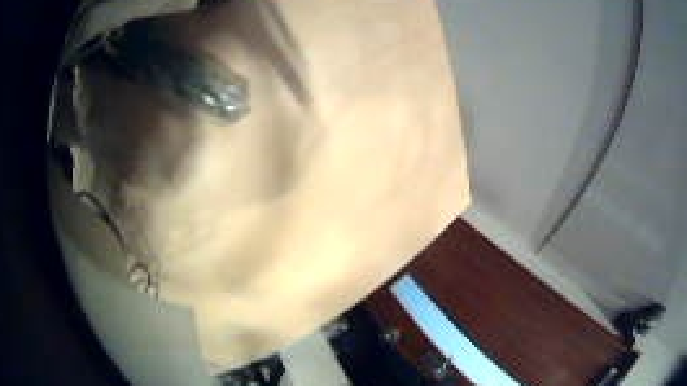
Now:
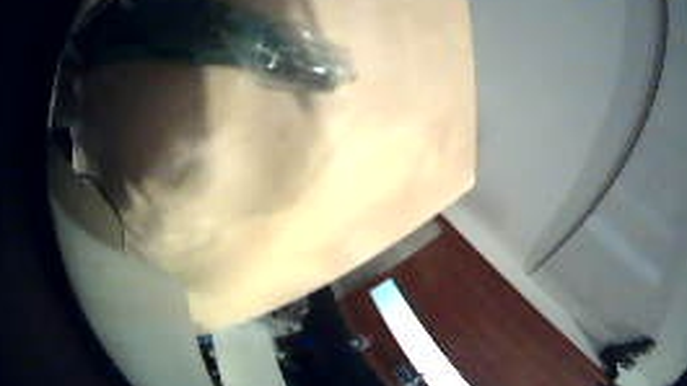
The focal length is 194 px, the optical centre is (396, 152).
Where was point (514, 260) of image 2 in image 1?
[520, 241]
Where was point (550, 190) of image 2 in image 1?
[543, 175]
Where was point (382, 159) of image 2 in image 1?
[412, 206]
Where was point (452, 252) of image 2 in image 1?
[460, 239]
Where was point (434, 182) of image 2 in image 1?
[442, 207]
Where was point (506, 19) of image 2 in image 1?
[486, 27]
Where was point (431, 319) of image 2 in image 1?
[451, 306]
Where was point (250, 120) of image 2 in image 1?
[345, 211]
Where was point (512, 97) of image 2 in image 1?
[498, 96]
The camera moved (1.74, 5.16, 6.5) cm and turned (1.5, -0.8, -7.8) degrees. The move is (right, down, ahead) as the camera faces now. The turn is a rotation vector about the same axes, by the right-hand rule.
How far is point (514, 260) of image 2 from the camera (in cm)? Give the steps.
Match in image 1: (520, 241)
Lens distortion: too large to triangulate
Depth ≈ 102.7 cm
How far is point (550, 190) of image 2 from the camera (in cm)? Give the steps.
Match in image 1: (543, 175)
Lens distortion: too large to triangulate
Depth ≈ 59.6 cm
